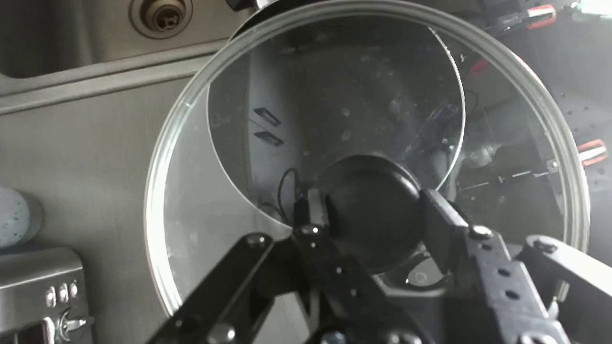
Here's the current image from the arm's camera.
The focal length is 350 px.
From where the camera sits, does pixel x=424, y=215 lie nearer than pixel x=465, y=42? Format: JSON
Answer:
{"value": true}
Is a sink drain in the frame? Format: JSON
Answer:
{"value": true}
